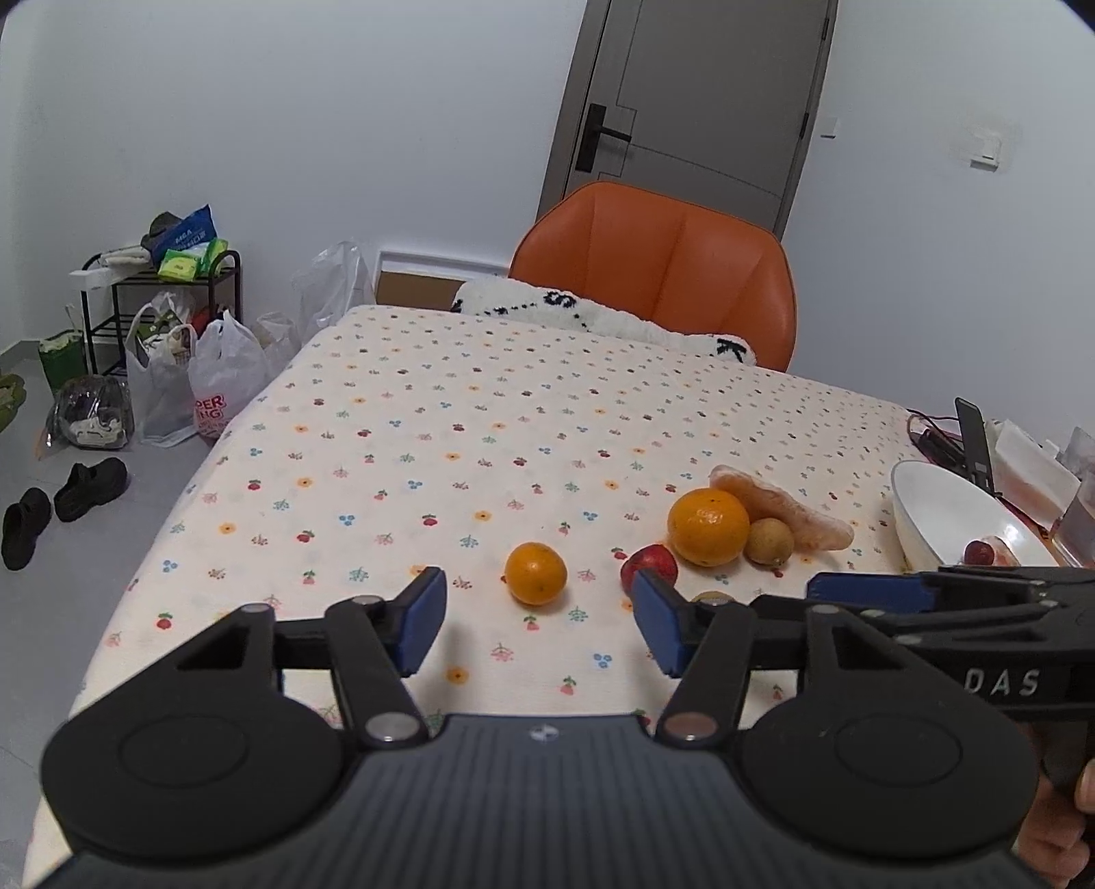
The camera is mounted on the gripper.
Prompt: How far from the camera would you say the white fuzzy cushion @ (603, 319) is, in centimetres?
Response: 75.4

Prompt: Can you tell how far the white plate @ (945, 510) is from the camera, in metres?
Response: 0.314

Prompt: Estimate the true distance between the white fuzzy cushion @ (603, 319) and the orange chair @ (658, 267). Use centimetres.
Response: 17.0

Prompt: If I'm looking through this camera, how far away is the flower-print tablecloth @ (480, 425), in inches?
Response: 12.1

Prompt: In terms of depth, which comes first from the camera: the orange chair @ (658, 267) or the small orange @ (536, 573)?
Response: small orange

